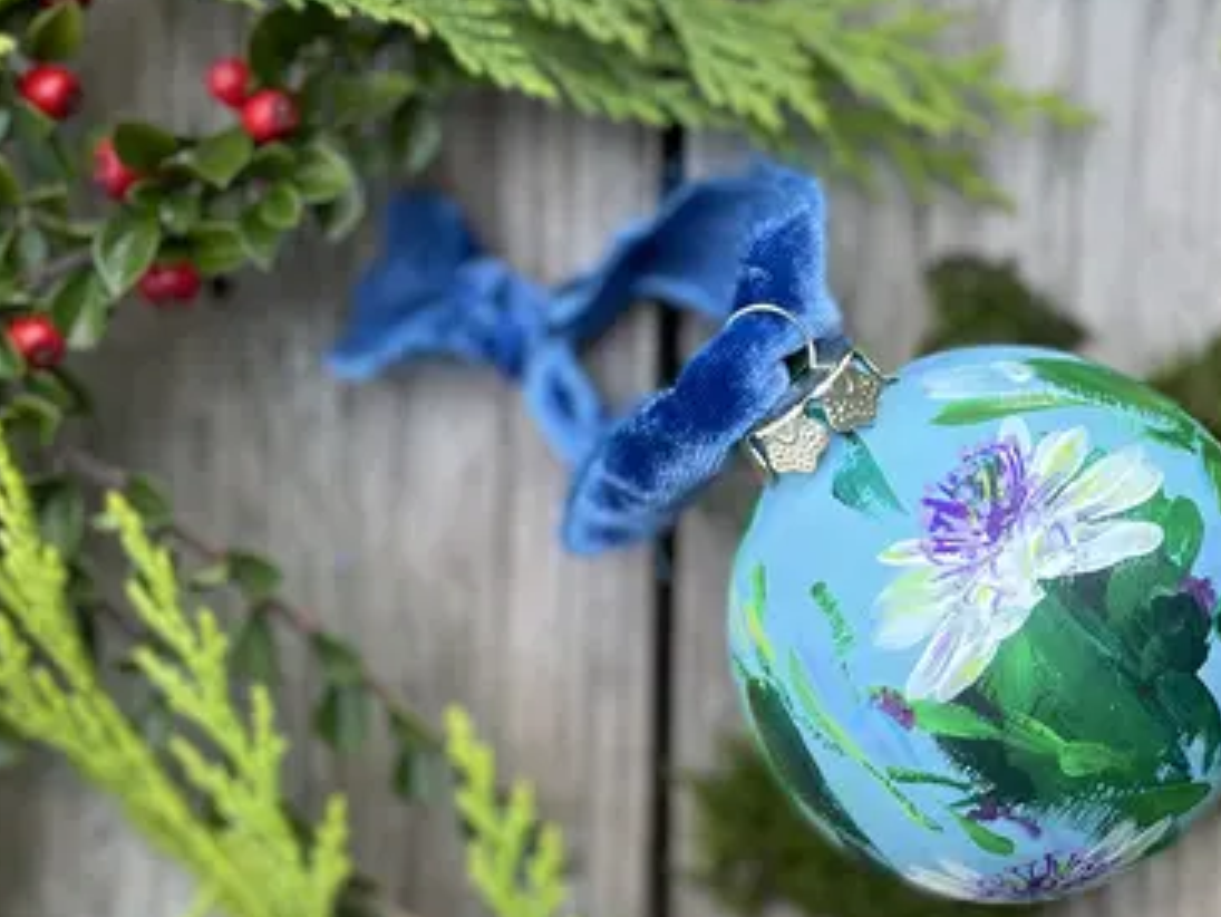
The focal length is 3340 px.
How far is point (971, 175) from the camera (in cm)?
56.9
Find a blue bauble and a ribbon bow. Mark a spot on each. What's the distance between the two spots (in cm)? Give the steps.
Blue bauble: pixel (1011, 627), depth: about 45.2 cm
Ribbon bow: pixel (550, 332), depth: about 55.9 cm
Gap across the image: about 8.9 cm
Depth gap = 55.9 - 45.2 = 10.7 cm
Distance = sqrt(gap across the image^2 + depth gap^2) = sqrt(8.9^2 + 10.7^2) = 13.9 cm
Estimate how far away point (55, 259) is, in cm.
53.5
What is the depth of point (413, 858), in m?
0.591
